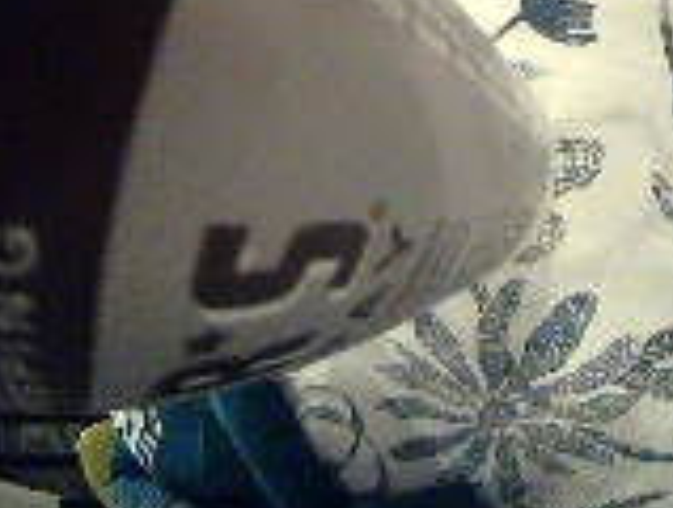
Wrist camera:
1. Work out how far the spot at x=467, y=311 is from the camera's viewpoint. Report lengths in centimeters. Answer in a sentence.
The depth of the spot at x=467, y=311 is 11.8 centimetres.
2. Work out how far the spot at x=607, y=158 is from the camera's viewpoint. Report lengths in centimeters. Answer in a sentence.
The depth of the spot at x=607, y=158 is 7.9 centimetres.
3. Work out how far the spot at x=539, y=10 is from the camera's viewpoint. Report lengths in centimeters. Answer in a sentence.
The depth of the spot at x=539, y=10 is 7.7 centimetres.
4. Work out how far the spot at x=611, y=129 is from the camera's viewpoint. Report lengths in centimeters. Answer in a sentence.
The depth of the spot at x=611, y=129 is 7.6 centimetres.
